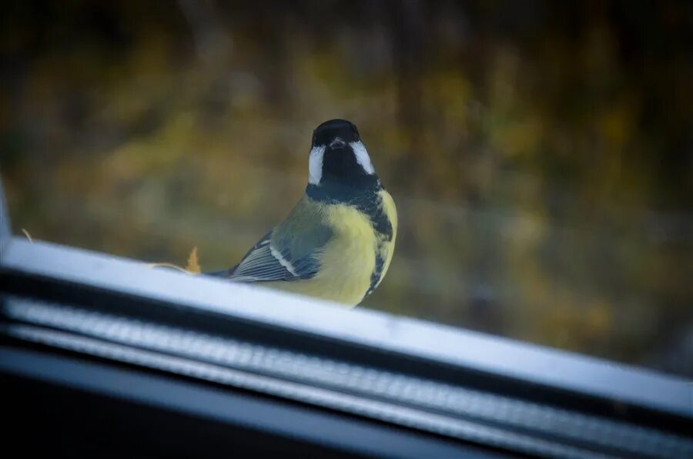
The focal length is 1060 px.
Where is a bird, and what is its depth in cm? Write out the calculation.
Pixel: (329, 227)
Opposite edges: (296, 292), (364, 145)
Apparent span = sqrt((364 - 296)^2 + (292 - 145)^2) = 162 px
Actual span ≈ 7.3 cm
Depth = focal length * actual span / apparent span = 1060 * 7.3 / 162 = 47.8 cm
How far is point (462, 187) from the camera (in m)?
0.46
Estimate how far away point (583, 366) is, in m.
0.44
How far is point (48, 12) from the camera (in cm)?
49.4
